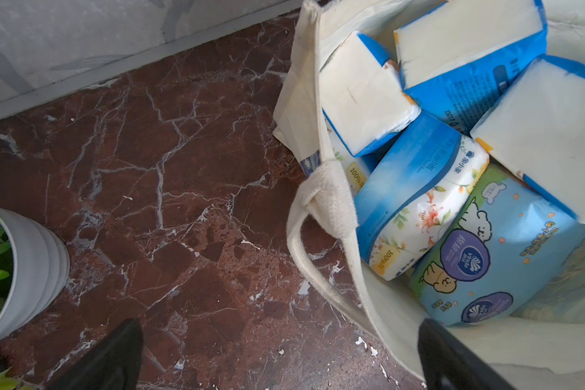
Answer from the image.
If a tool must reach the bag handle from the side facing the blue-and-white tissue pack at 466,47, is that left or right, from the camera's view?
Right.
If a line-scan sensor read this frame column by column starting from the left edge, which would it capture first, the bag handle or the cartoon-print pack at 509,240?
The bag handle.
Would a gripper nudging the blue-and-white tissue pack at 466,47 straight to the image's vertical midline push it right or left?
Left.
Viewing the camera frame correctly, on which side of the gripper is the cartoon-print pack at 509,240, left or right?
Right.
